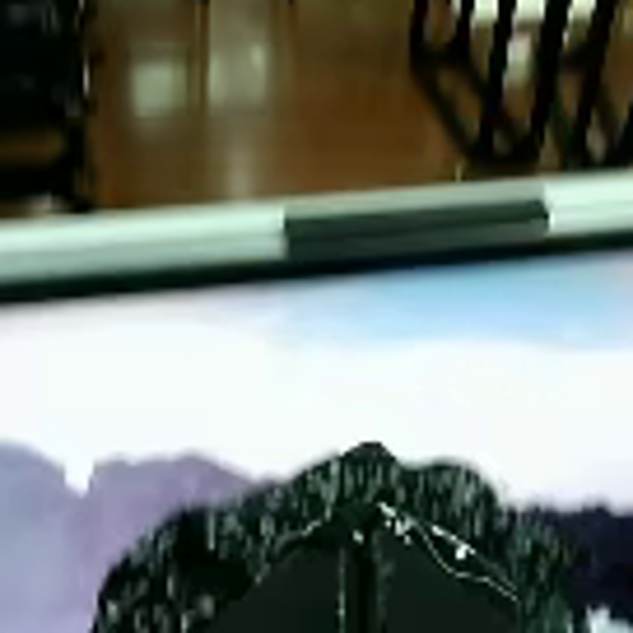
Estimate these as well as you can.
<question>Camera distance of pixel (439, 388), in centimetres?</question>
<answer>100.1 cm</answer>
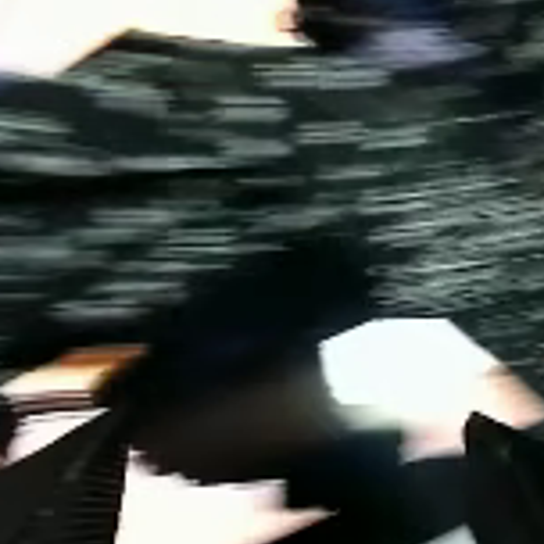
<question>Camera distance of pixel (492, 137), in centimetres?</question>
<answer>32.8 cm</answer>
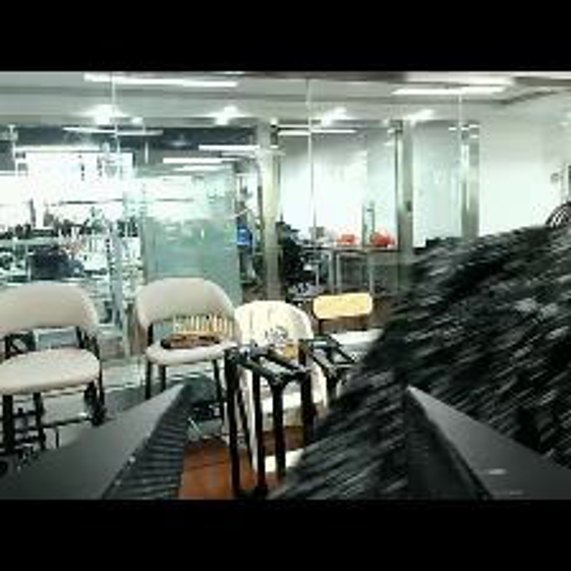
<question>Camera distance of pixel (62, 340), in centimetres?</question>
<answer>297.5 cm</answer>
